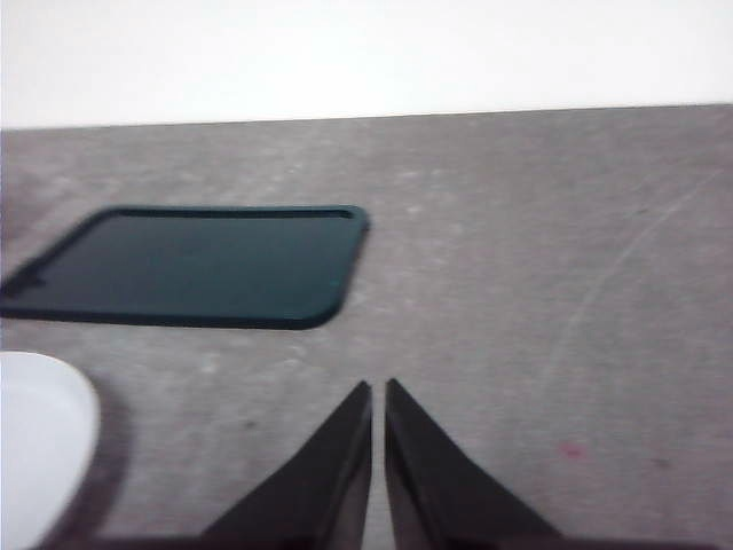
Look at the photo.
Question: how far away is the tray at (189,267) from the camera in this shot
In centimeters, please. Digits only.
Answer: 40.2

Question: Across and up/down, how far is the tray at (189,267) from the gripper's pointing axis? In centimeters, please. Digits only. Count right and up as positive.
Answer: -14.5, -6.9

